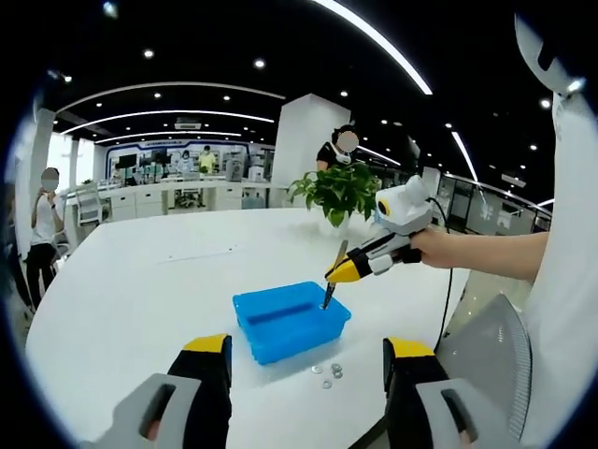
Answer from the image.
Estimate the distance that separates the blue container at (x=290, y=321) and point (x=284, y=139).
Options: 10.7m | 3.5m | 2.0m | 6.1m
Answer:
3.5m
How far does the camera sit from the blue container at (x=290, y=321)?
Options: 0.3m | 0.2m | 0.6m | 1.0m
Answer:
0.3m
Point (x=452, y=290) — depth?
Options: 0.5m | 0.3m
Answer:
0.5m
I'd like the distance from the camera to point (x=210, y=138).
Options: 4.4m | 6.3m
Answer:
4.4m
what depth is point (x=471, y=249) at
Options: 0.1m | 0.2m
Answer:
0.2m
Which is at less depth: point (x=215, y=169) or point (x=284, y=139)?
Options: point (x=215, y=169) | point (x=284, y=139)
Answer:
point (x=284, y=139)
Tell me if point (x=366, y=369) is farther away than point (x=313, y=166).
Options: Yes | No
Answer:
No
